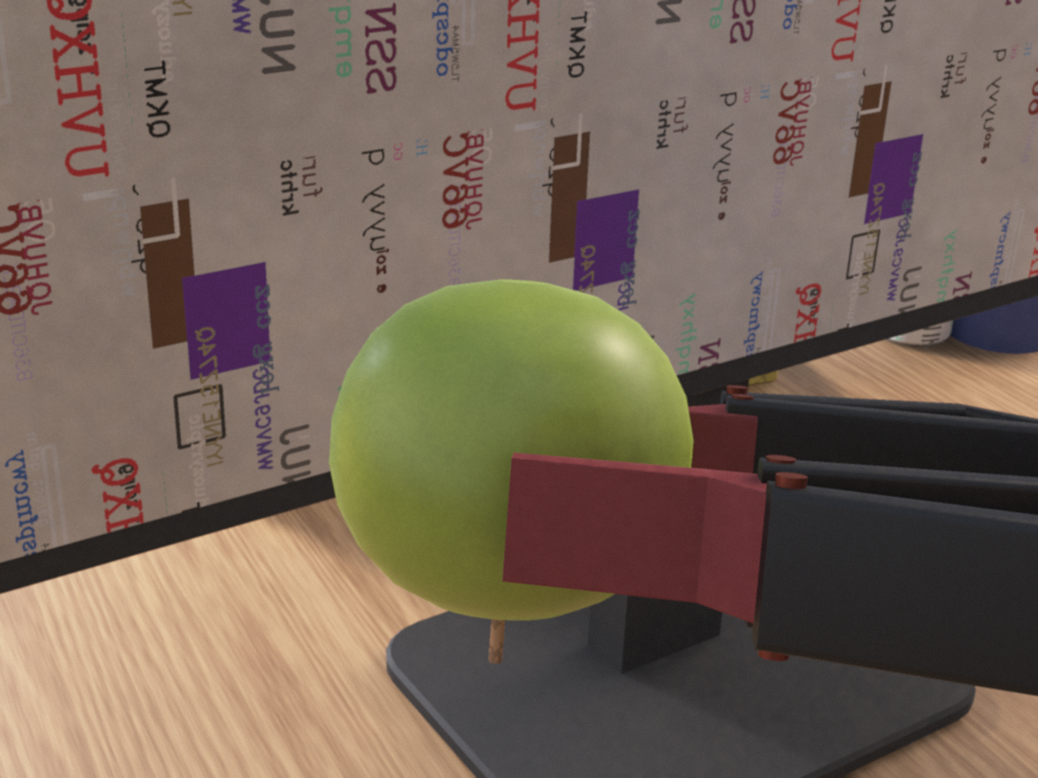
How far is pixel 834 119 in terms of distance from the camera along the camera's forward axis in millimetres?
554

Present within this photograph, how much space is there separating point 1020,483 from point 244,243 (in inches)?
10.76

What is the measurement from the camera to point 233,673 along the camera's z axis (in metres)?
0.642

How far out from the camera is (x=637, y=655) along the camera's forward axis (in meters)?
0.635

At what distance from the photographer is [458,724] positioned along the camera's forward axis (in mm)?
601

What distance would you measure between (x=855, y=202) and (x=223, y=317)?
26.5 cm

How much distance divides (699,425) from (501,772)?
12.49 inches

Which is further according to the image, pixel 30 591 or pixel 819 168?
pixel 30 591

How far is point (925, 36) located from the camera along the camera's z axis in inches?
22.18

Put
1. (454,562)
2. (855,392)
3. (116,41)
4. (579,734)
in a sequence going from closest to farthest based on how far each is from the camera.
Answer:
1. (454,562)
2. (116,41)
3. (579,734)
4. (855,392)

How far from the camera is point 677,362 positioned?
1.840 feet

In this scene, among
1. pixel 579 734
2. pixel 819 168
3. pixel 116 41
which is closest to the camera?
pixel 116 41

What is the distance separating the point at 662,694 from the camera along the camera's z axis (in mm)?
623

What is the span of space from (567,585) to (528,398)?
0.031 meters

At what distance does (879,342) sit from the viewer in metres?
0.970

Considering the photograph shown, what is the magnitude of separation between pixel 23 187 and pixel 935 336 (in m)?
0.694

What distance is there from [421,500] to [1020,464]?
4.96 inches

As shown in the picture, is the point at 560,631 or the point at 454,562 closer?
the point at 454,562

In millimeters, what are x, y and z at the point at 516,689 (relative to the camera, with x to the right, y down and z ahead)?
(-1, 127, 623)

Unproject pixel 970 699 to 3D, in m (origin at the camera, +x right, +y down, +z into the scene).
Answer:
(0.193, 0.133, 0.628)

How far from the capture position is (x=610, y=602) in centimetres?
62.8

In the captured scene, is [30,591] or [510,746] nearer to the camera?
[510,746]

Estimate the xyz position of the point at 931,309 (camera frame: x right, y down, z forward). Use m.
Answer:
(0.178, -0.034, 0.634)
